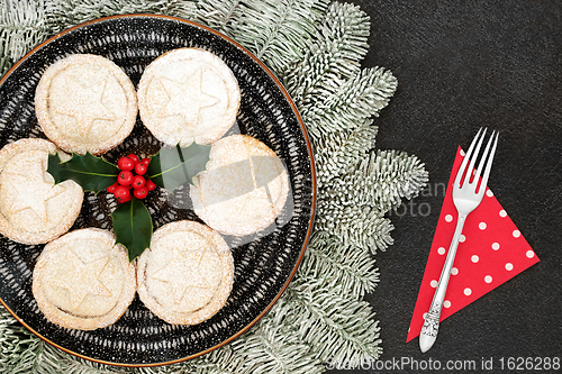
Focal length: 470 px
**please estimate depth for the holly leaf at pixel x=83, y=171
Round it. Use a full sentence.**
In camera coordinates, the holly leaf at pixel x=83, y=171 has a depth of 29cm.

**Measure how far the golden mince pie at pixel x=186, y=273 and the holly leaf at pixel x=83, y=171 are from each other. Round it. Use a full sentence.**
The estimated distance from the holly leaf at pixel x=83, y=171 to the golden mince pie at pixel x=186, y=273 is 9cm.

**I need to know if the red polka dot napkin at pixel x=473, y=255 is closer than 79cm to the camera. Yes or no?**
yes

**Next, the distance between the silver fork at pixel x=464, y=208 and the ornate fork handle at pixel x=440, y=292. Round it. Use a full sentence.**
The vector from the silver fork at pixel x=464, y=208 to the ornate fork handle at pixel x=440, y=292 has a length of 6cm.

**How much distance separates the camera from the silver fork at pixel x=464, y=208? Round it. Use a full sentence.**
The picture puts the silver fork at pixel x=464, y=208 at a depth of 33cm.

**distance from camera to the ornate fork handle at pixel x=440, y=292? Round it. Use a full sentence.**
The camera sees the ornate fork handle at pixel x=440, y=292 at a depth of 33cm.

